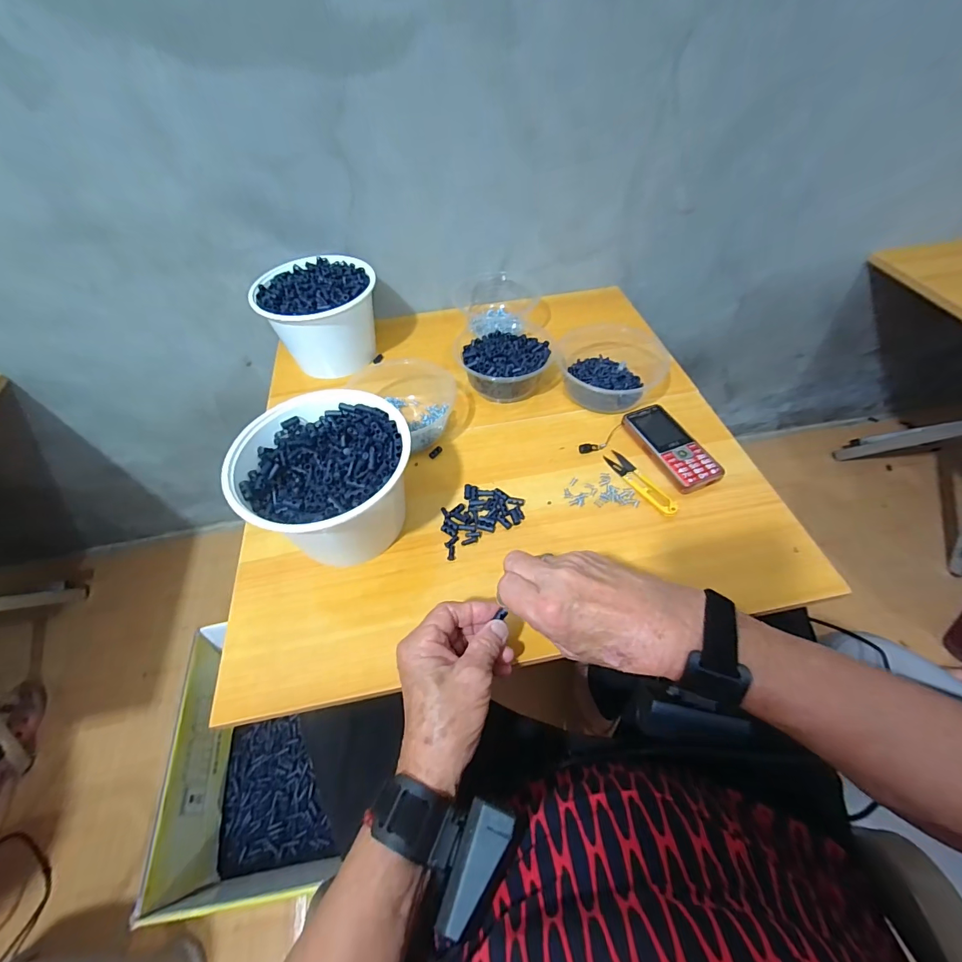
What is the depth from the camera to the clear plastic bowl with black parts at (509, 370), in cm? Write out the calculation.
Edge pixels: (458, 361), (552, 361)
Real size across the view ≈ 13.4 cm
Apparent size = 552 - 458 = 94 px
Focal length ≈ 430 px
Distance from the camera = focal length * real size / apparent size = 430 * 13.4 / 94 = 61.3 cm
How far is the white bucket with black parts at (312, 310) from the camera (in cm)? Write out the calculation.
Edge pixels: (248, 303), (373, 303)
Real size across the view ≈ 18.7 cm
Apparent size = 373 - 248 = 125 px
Distance from the camera = focal length * real size / apparent size = 430 * 18.7 / 125 = 64.3 cm
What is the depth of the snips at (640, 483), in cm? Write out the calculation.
Edge pixels: (607, 455), (673, 515)
Real size across the view ≈ 10.3 cm
Apparent size = sqrt((673 - 607)^2 + (515 - 455)^2) = 89 px
Distance from the camera = focal length * real size / apparent size = 430 * 10.3 / 89 = 49.8 cm
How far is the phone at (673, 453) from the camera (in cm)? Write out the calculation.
Edge pixels: (634, 410), (706, 485)
Real size across the view ≈ 12.6 cm
Apparent size = sqrt((706 - 634)^2 + (485 - 410)^2) = 104 px
Distance from the camera = focal length * real size / apparent size = 430 * 12.6 / 104 = 52.1 cm
